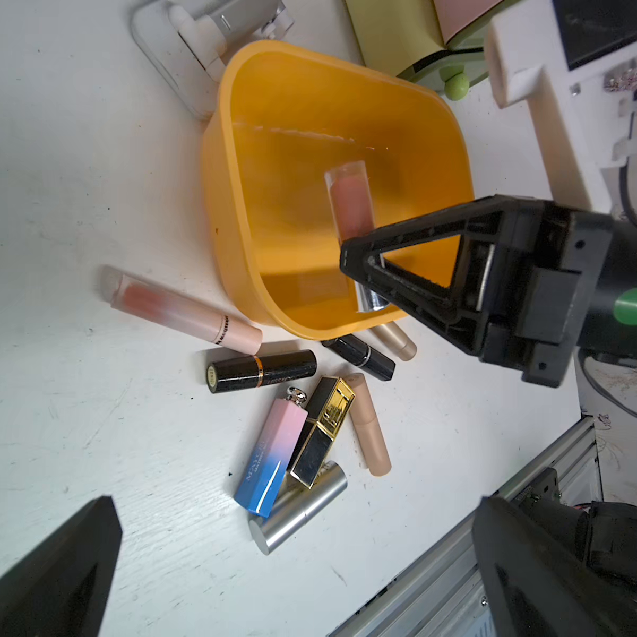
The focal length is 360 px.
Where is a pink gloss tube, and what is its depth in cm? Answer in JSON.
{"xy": [141, 299], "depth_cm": 19.9}
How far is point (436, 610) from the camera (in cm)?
35.9
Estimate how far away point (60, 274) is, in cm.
18.9
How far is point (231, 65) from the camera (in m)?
0.18
